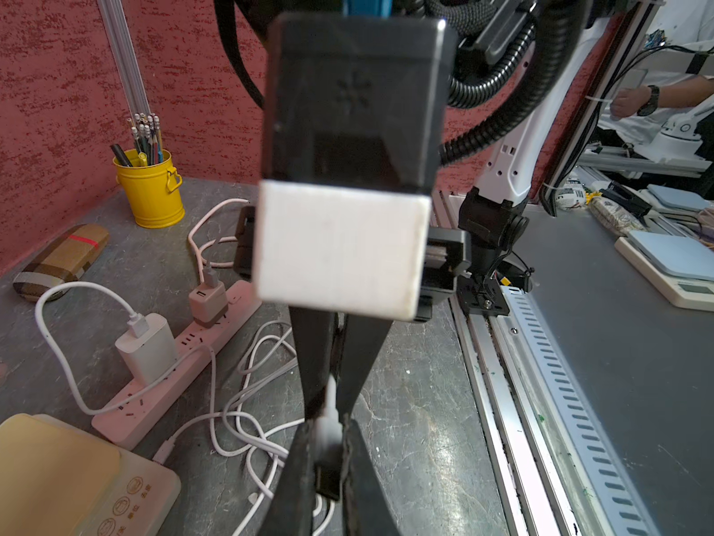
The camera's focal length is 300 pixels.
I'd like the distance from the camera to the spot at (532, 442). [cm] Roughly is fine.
35 centimetres
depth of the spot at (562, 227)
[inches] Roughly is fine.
29 inches
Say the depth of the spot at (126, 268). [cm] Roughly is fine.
46 centimetres
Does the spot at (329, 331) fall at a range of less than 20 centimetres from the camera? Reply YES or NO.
YES
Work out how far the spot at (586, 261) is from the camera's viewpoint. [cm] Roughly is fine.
63 centimetres
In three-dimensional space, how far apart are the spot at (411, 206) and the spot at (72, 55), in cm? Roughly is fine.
82 centimetres
